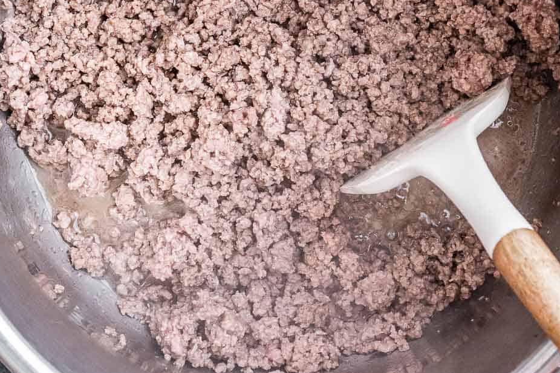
distance from camera to the crumbled ground beef seen at x=267, y=77? Roughly is fine. About 44 cm.
Distance of the spatula head from the lens? Roughly is fine. About 42 cm.
Between the crumbled ground beef seen at x=267, y=77 and the spatula head seen at x=432, y=142, how far is it? Roughly is fine. About 7 cm.
